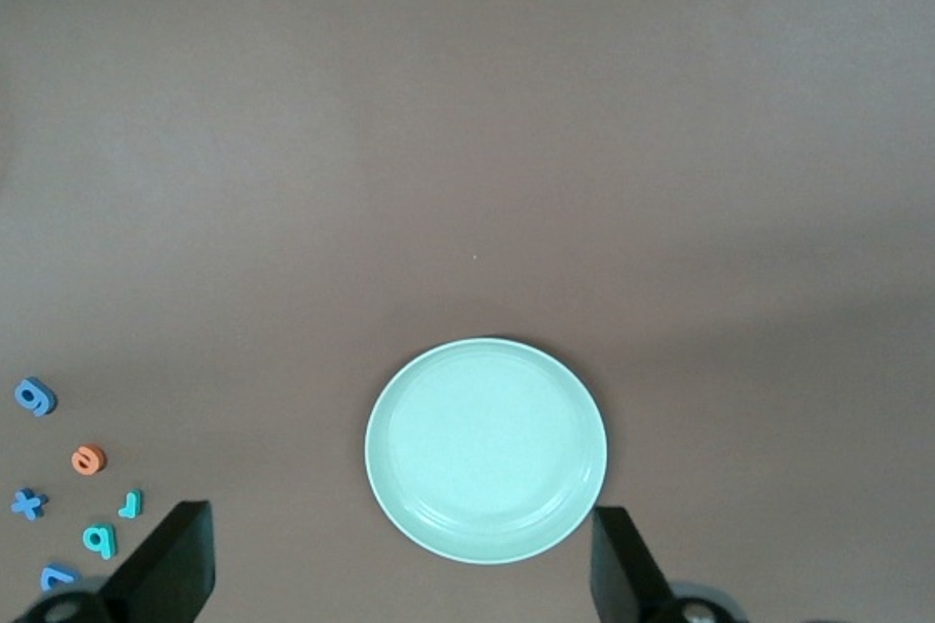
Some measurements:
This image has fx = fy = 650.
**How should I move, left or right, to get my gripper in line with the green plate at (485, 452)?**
Right

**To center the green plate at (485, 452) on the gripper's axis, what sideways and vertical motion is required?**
Right: 0.044 metres / down: 0.126 metres

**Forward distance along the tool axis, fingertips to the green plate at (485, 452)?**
Approximately 0.373 metres

